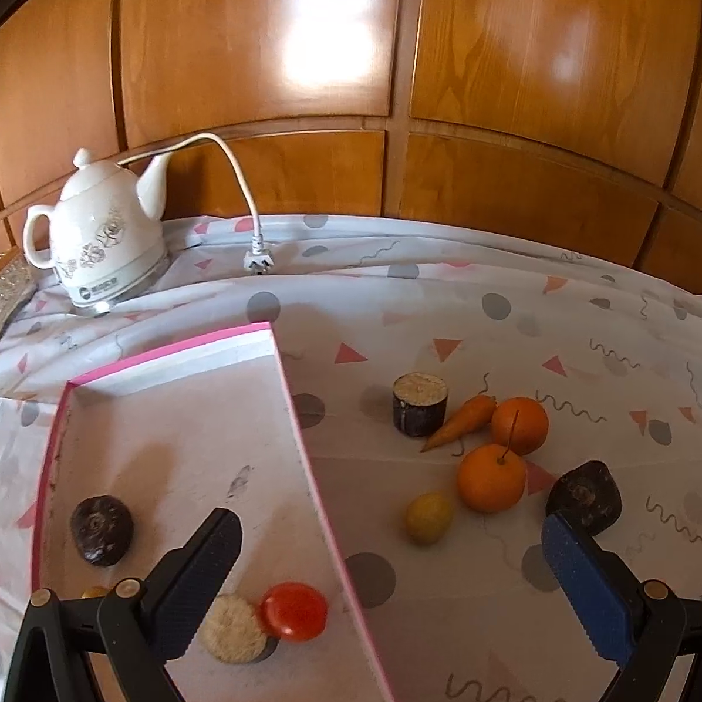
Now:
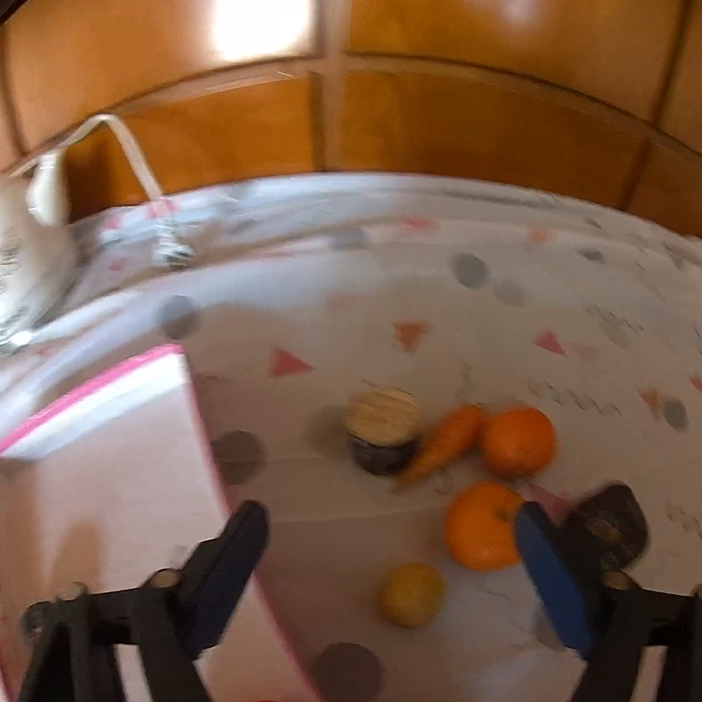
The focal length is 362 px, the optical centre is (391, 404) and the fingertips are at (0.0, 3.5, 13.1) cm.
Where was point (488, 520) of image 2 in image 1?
[490, 467]
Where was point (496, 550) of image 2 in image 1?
[495, 493]
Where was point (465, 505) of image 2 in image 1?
[474, 457]
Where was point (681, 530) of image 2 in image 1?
[659, 521]
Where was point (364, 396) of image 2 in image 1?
[406, 375]
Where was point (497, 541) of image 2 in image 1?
[496, 485]
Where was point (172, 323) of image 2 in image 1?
[256, 311]
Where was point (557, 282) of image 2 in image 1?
[569, 322]
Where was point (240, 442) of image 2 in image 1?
[307, 401]
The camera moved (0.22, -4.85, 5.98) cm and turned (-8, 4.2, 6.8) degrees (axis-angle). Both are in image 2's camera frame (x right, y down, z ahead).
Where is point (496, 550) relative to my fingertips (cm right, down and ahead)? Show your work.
In image 1: (495, 493)
Lens distortion: too large to triangulate
Depth ≈ 13.7 cm
Right of the camera ≈ 4.4 cm
Down from the camera ≈ 6.1 cm
From the fingertips = (right, down, depth) - fingertips = (4.4, 6.1, 13.7) - (0.0, 3.5, 13.1) = (4.4, 2.6, 0.6) cm
Between the fingers? no
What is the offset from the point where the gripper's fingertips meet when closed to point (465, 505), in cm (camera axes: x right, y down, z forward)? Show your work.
In image 1: (474, 457)
Lens distortion: small
Corrected for the turn = (474, 457) rotated by (8, -4.2, -6.8) degrees = (448, 397)
Parallax in y = 397 - 505 = -108 px
Pixels from centre = 397 - 404 = -7 px
Depth = (focal length * move down - pixels from centre * move ahead) / parallax = (362 * (-4.85) - (-7) * 5.98) / (-108) = (-1755.7 - (-41.86)) / (-108) = -1713.84 / (-108) = 15.9 cm
Right of the camera ≈ 3.4 cm
Down from the camera ≈ 4.6 cm
From the fingertips = (right, down, depth) - fingertips = (3.4, 4.6, 15.9) - (0.0, 3.5, 13.1) = (3.4, 1.1, 2.8) cm
Between the fingers? no
